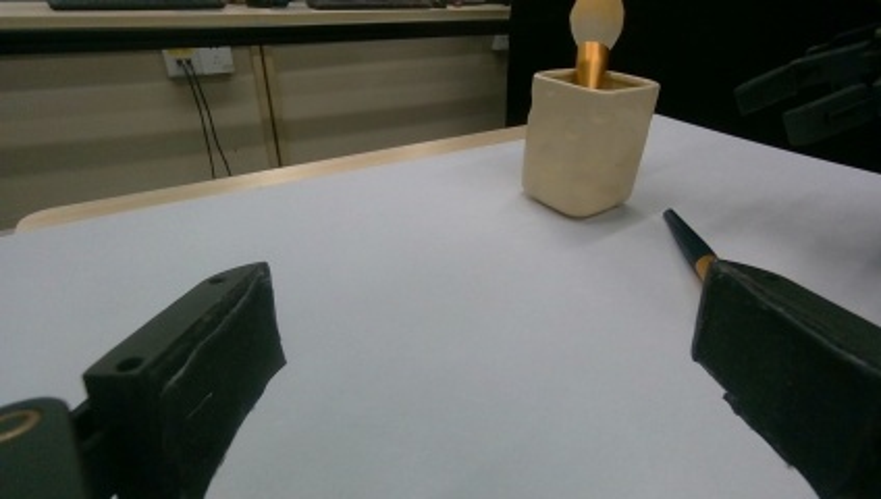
Looking at the cream square cup, how wide is it? I need it in cm. Roughly is fine.
=> roughly 10 centimetres
The cream square cup — depth? I need it in cm. Roughly is fine.
=> roughly 34 centimetres
Work out how far the gold ferrule at (591, 63) is from the camera's viewpoint. I need it in cm. Roughly is fine.
=> roughly 38 centimetres
